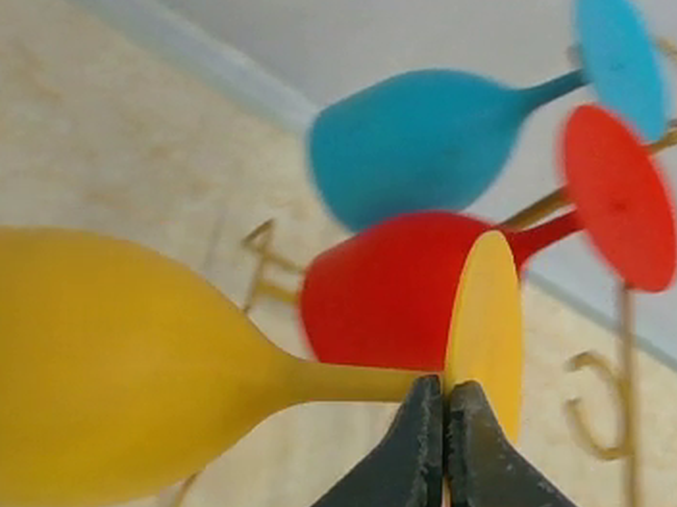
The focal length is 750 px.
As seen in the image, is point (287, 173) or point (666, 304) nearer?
point (287, 173)

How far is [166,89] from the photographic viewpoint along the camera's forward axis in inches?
23.66

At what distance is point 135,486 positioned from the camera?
19.1 cm

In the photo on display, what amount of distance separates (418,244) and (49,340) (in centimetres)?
19.0

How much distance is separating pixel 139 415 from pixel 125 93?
1.446 feet

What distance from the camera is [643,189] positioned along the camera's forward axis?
28.0cm

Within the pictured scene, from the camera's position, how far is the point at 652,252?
26.8 centimetres

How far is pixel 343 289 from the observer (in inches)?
14.03

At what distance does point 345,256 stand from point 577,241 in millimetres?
459

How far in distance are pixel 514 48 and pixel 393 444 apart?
522mm

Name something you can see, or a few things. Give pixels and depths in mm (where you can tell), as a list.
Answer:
- blue glass (418, 137)
- red glass (399, 292)
- yellow bowl (33, 363): 180 mm

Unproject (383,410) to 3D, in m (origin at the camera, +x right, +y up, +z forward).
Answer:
(0.037, -0.126, 0.598)

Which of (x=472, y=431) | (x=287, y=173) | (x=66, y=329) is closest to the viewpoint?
(x=472, y=431)

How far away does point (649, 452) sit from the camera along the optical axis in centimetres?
77.8

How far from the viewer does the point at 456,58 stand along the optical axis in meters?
0.598

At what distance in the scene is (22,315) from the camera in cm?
18.4

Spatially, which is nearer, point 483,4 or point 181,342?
point 181,342

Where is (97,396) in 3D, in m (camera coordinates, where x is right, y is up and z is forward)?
(-0.054, -0.033, 0.178)
